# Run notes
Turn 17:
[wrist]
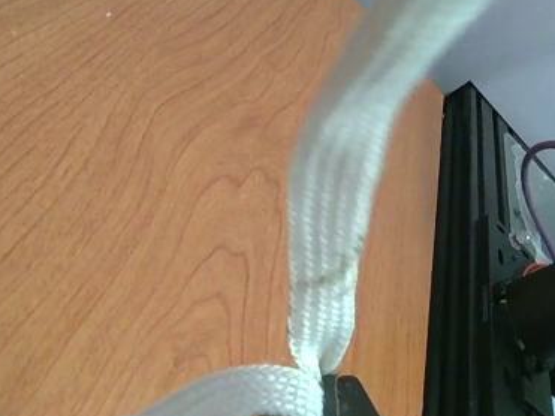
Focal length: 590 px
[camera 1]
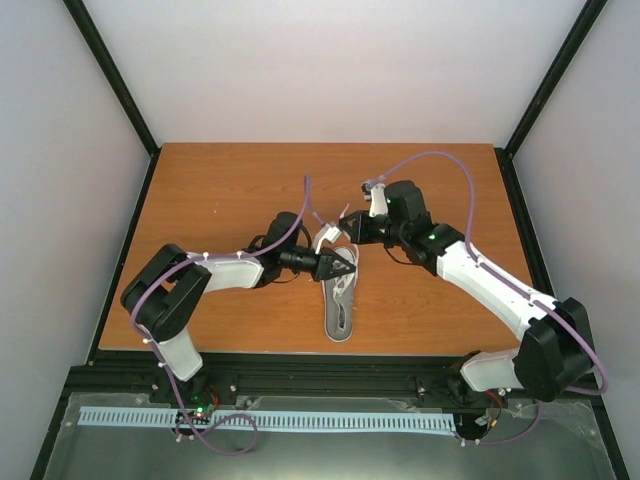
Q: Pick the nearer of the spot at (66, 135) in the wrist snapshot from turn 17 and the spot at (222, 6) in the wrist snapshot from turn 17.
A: the spot at (66, 135) in the wrist snapshot from turn 17
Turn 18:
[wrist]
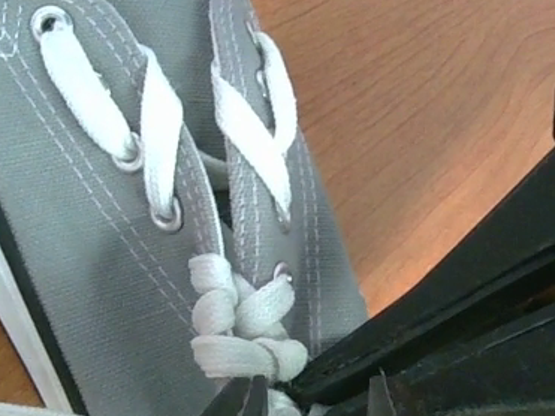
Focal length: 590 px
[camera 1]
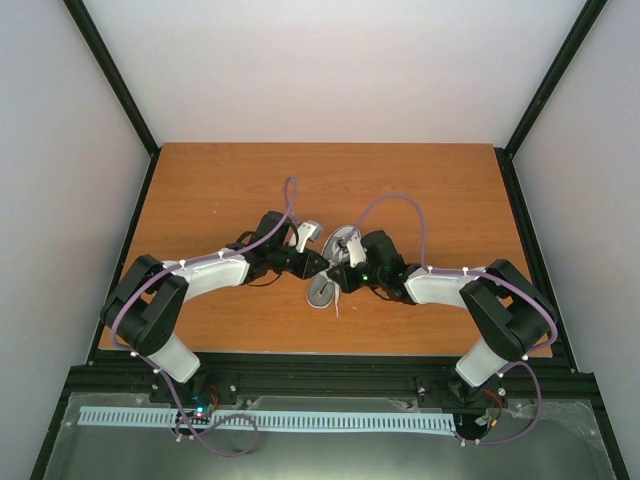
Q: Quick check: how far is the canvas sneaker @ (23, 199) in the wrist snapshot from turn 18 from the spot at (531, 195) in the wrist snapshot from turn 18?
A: 0.107 m
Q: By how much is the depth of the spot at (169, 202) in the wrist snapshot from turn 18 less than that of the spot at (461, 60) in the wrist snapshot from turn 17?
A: 0.496 m
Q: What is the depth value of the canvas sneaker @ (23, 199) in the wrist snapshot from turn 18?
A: 0.133 m
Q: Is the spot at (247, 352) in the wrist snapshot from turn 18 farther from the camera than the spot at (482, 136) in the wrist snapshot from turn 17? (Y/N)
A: N
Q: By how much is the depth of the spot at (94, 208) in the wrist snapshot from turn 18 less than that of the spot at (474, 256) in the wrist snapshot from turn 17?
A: 0.297 m
